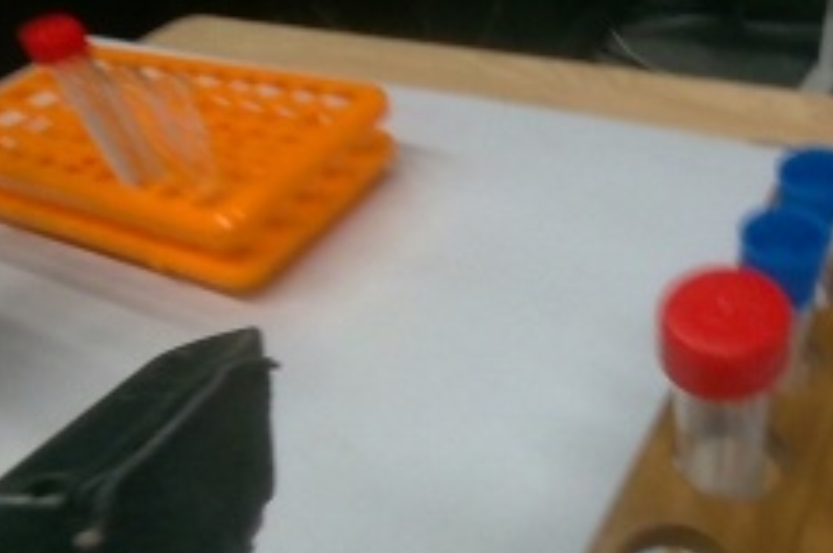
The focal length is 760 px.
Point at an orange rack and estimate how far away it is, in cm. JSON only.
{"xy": [218, 229], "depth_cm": 31.3}
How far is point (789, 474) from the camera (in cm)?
14.9
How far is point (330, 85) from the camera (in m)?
0.39
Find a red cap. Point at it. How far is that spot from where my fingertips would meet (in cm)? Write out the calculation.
Where the fingertips would meet: pixel (583, 369), depth ≈ 11.2 cm
Red cap: pixel (729, 309), depth ≈ 11.9 cm
Ahead = object depth - fingertip depth = 11.9 - 11.2 = 0.7 cm
Right of the fingertips ≈ 2.3 cm
Down from the fingertips ≈ -0.9 cm
Total distance = √(ahead² + right² + down²) = √(0.7² + 2.3² + (-0.9)²) = 2.6 cm
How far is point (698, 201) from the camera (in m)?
0.36
